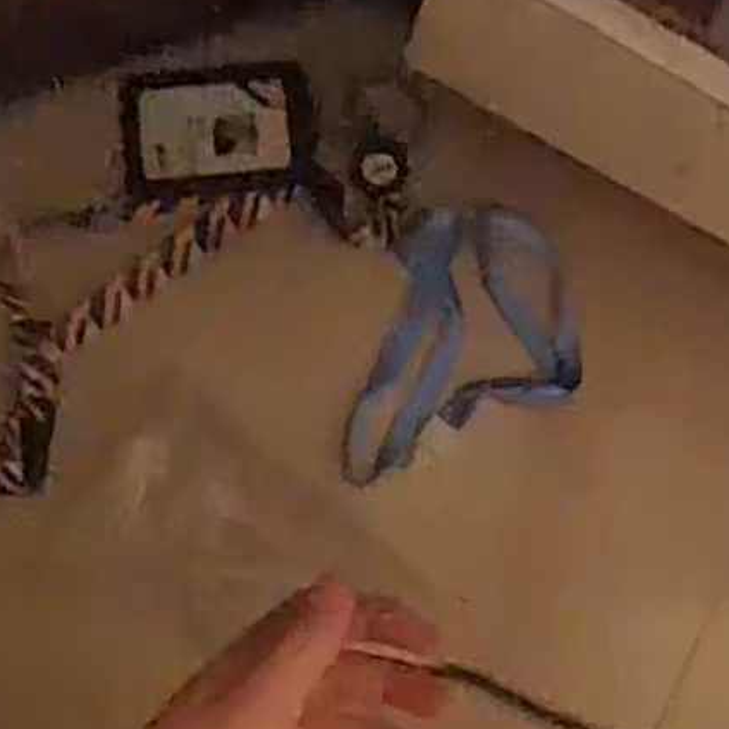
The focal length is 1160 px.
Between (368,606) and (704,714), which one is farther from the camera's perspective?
(704,714)

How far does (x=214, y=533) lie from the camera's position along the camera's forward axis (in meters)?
0.618

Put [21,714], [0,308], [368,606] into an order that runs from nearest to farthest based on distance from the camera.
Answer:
[368,606]
[21,714]
[0,308]

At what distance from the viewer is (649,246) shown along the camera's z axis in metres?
0.639

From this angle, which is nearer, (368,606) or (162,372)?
(368,606)

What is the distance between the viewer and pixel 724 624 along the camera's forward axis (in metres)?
0.650

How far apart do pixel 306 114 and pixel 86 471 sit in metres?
0.227

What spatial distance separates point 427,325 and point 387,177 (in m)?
0.084

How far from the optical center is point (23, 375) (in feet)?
2.054

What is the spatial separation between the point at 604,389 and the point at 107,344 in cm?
27.7

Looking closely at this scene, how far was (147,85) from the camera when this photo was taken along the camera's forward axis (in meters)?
0.643

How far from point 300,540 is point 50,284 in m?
0.192

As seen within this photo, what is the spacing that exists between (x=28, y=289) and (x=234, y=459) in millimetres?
142

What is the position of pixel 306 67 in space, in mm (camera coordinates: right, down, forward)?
(-31, -161, 642)

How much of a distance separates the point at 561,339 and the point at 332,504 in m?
0.159

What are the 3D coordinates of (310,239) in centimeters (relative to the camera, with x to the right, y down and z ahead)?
(-2.9, -6.8, 64.5)

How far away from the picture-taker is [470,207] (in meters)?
0.641

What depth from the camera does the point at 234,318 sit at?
643 millimetres

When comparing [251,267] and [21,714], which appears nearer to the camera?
[21,714]

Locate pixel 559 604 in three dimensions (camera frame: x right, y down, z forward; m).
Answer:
(0.114, 0.140, 0.665)

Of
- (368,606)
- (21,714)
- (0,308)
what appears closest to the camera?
(368,606)

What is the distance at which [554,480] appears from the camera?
66.2cm

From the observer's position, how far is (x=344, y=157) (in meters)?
0.644
